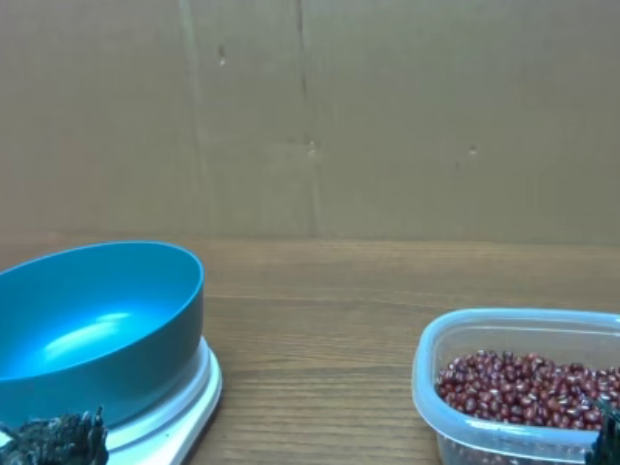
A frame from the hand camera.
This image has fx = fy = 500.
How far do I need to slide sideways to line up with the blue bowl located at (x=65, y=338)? My estimate is 221 millimeters left.
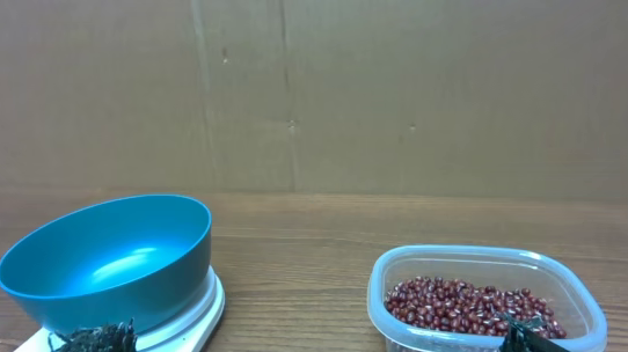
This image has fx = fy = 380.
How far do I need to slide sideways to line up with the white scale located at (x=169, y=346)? My estimate is 127 millimeters left.
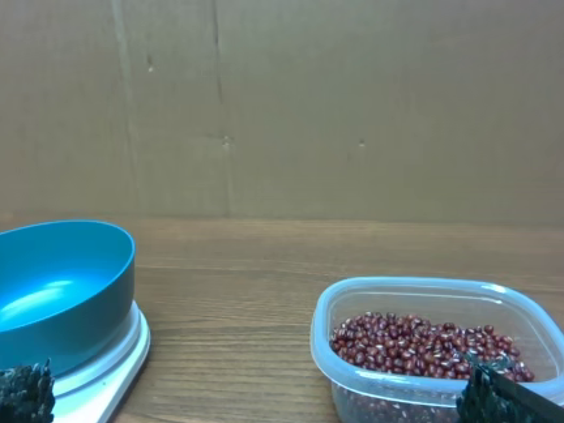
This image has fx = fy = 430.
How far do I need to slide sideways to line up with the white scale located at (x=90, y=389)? My estimate is 128 millimeters left.
